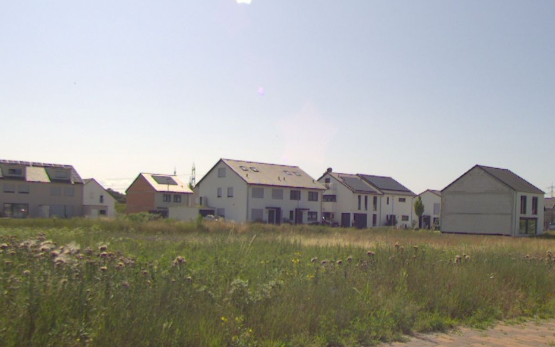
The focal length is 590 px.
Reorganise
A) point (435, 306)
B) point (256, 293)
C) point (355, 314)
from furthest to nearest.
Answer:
point (435, 306) > point (355, 314) > point (256, 293)

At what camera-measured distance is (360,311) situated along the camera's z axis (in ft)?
23.5

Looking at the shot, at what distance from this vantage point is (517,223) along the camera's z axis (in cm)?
7656

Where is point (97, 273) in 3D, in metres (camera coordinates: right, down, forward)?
(-1.89, 1.03, 6.29)

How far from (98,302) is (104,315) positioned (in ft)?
0.46

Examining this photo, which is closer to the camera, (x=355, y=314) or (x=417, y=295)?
(x=355, y=314)

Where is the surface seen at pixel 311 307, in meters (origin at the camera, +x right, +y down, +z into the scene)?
(0.40, 1.49, 6.71)

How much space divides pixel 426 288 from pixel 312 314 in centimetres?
237

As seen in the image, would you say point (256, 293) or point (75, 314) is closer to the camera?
point (75, 314)

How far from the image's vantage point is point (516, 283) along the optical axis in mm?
9523

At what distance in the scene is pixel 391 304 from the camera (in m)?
7.55

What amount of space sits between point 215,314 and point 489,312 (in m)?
4.31

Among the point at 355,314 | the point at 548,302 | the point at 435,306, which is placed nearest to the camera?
the point at 355,314

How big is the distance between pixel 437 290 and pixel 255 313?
3.18 meters

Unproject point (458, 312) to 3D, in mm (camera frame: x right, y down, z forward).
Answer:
(2589, 1913, 8178)

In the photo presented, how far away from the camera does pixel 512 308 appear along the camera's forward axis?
865 cm

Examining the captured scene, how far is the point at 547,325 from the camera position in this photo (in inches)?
305

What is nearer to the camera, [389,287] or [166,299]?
[166,299]

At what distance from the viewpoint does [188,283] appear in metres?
6.75

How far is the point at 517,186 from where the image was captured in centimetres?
7723

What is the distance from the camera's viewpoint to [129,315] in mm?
5428

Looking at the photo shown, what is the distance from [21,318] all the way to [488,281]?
704cm

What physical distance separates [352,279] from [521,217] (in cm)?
7603
